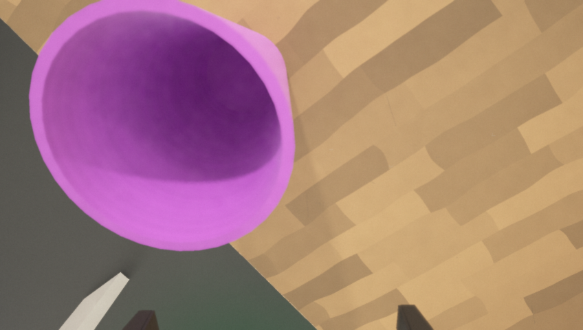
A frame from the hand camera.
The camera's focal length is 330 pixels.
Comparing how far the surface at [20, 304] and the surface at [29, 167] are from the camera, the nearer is the surface at [29, 167].
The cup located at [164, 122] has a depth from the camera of 13.7 centimetres.
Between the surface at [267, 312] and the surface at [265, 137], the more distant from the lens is the surface at [267, 312].
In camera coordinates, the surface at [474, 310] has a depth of 24.4 centimetres.
